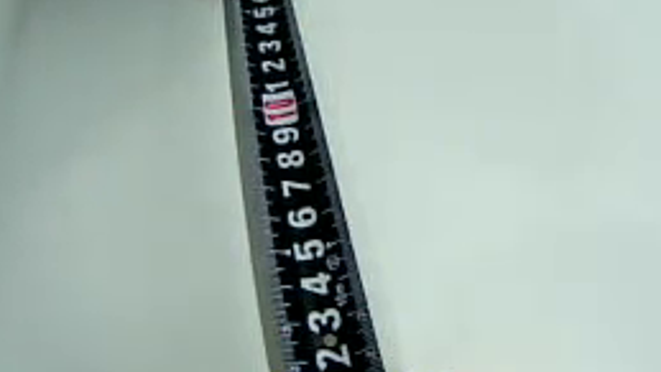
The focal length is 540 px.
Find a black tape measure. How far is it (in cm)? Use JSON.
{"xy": [315, 296], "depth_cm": 13.7}
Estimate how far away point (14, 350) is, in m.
0.134
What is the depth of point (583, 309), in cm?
13.9
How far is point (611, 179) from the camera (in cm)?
16.5
